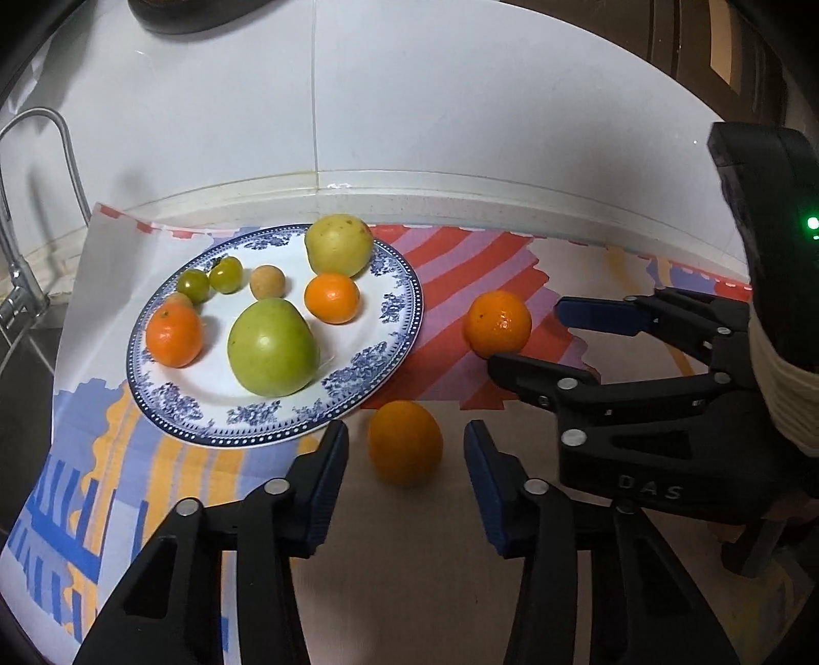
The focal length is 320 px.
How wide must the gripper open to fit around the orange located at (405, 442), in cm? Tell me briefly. Edge to edge, the orange located at (405, 442) spans 3.1 centimetres.
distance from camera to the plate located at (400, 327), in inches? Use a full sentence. The plate located at (400, 327) has a depth from the camera of 7.3 inches.
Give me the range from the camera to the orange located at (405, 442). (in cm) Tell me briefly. The depth of the orange located at (405, 442) is 12.1 centimetres.
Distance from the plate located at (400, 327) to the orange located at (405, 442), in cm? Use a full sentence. A string stretched from the orange located at (405, 442) to the plate located at (400, 327) would measure 8.1 centimetres.
